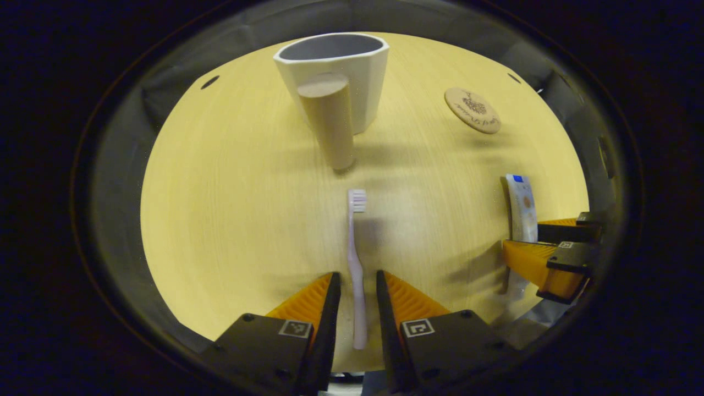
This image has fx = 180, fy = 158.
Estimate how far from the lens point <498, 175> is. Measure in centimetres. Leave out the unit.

15.8

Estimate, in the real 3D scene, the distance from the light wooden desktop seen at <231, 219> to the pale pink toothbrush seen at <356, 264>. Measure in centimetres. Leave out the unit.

14.2

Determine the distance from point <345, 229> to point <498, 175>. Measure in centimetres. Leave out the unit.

19.5

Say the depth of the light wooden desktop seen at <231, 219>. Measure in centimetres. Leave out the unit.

15.8

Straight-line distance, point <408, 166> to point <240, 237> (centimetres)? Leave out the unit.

19.1

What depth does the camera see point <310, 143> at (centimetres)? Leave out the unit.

17.3

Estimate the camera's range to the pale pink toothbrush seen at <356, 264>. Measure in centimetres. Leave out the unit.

14.5

